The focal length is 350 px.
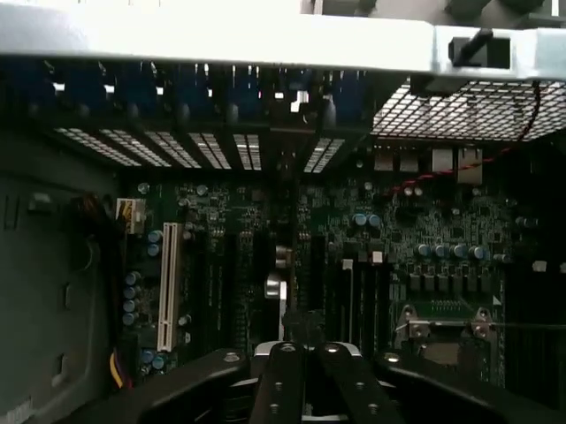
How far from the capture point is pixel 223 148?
18.5 cm

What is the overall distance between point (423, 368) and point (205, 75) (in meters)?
0.12

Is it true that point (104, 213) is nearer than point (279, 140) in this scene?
No

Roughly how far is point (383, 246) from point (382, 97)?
0.409 ft

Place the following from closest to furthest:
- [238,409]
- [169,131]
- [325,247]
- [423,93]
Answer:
1. [238,409]
2. [423,93]
3. [169,131]
4. [325,247]

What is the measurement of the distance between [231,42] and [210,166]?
136 mm

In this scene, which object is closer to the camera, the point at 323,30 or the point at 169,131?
the point at 323,30

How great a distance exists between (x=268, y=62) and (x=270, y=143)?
0.07m

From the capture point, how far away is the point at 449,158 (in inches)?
9.05

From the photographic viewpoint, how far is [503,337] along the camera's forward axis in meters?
0.25

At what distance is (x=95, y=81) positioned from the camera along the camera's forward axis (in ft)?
0.43

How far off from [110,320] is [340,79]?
0.693 feet

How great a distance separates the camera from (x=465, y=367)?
246 millimetres

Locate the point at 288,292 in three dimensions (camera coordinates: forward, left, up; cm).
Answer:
(18.0, -0.3, -3.9)

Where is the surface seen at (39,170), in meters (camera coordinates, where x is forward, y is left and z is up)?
(0.162, 0.114, 0.022)

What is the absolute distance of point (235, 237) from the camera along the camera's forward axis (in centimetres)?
24.9

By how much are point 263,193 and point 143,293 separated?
110mm

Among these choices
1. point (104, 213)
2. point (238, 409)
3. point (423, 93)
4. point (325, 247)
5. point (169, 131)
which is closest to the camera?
point (238, 409)

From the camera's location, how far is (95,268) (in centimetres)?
21.5

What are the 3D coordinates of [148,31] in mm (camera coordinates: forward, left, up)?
(103, 40, 55)

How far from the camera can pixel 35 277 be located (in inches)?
6.40

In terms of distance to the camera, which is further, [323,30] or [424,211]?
[424,211]

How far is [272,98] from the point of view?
14.4 centimetres
